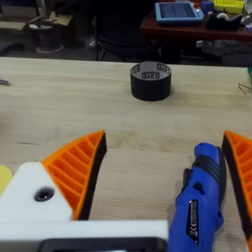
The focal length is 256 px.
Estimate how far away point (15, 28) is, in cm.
283.7
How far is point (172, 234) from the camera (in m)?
0.26
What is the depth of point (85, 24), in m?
3.29
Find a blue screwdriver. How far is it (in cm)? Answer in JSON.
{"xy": [197, 192], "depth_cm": 29.6}
